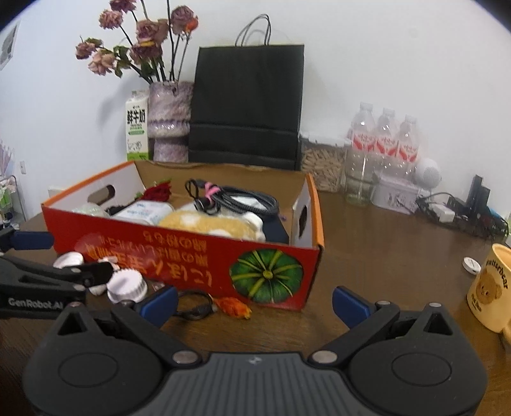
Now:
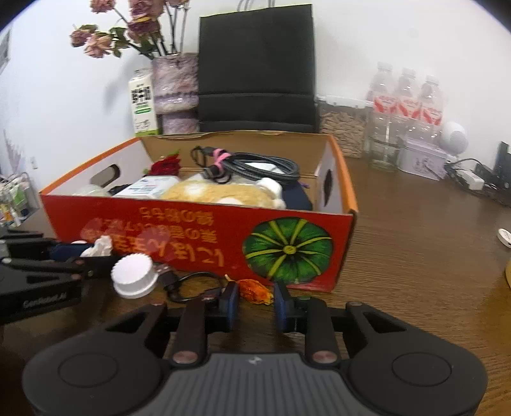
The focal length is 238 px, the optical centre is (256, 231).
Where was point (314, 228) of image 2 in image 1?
[288, 258]
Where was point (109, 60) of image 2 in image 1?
[109, 77]
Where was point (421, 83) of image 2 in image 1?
[399, 122]
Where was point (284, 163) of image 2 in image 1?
[266, 198]
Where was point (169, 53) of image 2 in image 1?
[167, 79]
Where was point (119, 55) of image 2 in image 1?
[120, 75]
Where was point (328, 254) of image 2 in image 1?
[299, 280]
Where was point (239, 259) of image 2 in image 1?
[226, 280]
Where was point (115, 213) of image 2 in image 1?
[117, 233]
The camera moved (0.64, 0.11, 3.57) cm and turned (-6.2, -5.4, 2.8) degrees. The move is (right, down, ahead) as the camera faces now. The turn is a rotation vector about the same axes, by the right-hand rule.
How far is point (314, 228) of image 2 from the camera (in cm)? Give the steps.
Same point in image 1: (288, 258)
Lens distortion: small
Without the rotation = (288, 258) rotated by (6.2, 5.4, -2.8) degrees = (312, 230)
Parallax in x = 312 - 314 = -2 px, too small to triangulate
Depth ~ 14.1 cm
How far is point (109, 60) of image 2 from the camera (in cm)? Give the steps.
Same point in image 1: (109, 77)
Lens distortion: too large to triangulate
Depth ~ 54.2 cm
